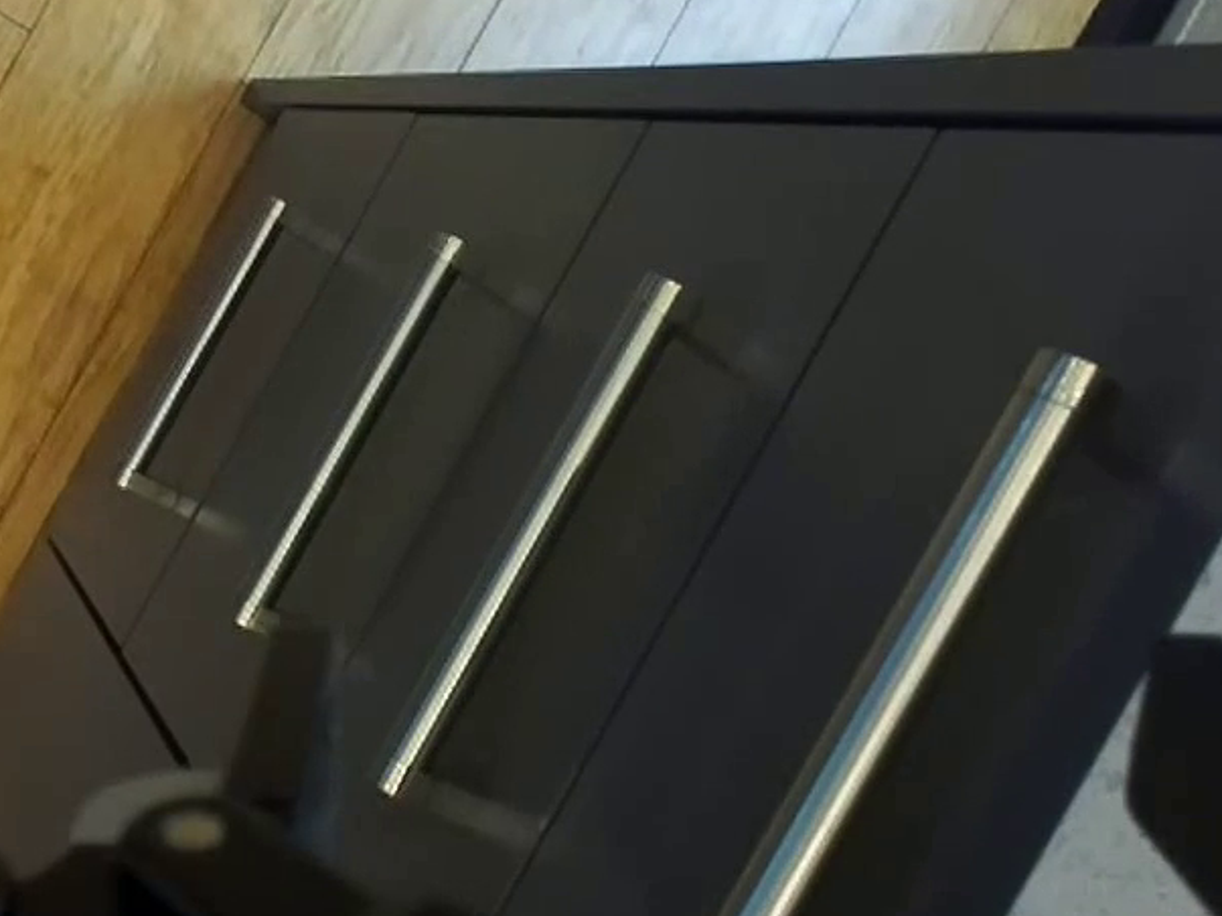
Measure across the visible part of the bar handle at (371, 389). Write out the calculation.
Actual size ≈ 17.2 cm
Edge pixels: (249, 629), (450, 236)
Apparent size = sqrt((450 - 249)^2 + (629 - 236)^2) = 441 px
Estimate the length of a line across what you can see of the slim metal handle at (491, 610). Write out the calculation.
Actual size ≈ 17.2 cm
Edge pixels: (392, 797), (668, 281)
Apparent size = sqrt((668 - 392)^2 + (797 - 281)^2) = 585 px
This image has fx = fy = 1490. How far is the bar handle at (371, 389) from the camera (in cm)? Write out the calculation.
Distance = focal length * actual size / apparent size = 1490 * 17.2 / 441 = 58.1 cm
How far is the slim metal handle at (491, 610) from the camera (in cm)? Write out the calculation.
Distance = focal length * actual size / apparent size = 1490 * 17.2 / 585 = 43.8 cm
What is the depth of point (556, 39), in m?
1.141
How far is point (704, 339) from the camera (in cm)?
46.2
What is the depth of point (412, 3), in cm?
108.6
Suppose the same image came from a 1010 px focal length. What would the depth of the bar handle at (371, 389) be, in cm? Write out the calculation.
Distance = focal length * actual size / apparent size = 1010 * 17.2 / 441 = 39.4 cm
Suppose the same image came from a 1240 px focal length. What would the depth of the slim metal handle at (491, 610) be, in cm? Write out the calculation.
Distance = focal length * actual size / apparent size = 1240 * 17.2 / 585 = 36.5 cm
